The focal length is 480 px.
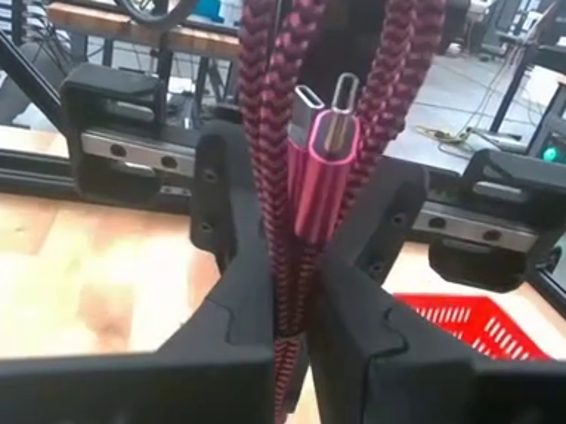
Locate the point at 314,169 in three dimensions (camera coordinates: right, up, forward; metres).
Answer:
(0.005, 0.007, 0.079)

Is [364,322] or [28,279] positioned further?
[28,279]

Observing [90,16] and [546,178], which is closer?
[546,178]

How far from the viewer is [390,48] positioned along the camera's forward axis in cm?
7.6

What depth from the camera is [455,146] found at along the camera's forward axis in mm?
4721

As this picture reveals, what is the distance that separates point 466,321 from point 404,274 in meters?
0.126

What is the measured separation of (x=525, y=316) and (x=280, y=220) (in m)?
0.570

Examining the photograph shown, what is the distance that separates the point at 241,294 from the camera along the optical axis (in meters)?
0.078

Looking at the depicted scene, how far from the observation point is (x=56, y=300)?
15.65 inches

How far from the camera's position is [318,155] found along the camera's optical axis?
0.078m

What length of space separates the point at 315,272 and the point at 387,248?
0.087 meters

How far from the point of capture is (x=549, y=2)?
4.578 metres

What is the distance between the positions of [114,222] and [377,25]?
1.413 feet

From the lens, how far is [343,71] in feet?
0.559

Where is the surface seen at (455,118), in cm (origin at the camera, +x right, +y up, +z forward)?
(184.2, 100.3, 524.4)

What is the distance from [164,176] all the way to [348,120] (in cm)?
13.2

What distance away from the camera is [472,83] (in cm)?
525.3

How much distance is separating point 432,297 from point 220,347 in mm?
417

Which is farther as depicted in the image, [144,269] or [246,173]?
[144,269]

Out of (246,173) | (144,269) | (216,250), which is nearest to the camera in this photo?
(246,173)

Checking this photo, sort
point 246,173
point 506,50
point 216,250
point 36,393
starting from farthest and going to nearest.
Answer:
point 506,50 > point 216,250 > point 246,173 > point 36,393

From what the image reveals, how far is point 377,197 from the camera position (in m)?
0.166

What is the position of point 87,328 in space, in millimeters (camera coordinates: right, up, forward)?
(-157, -94, 379)
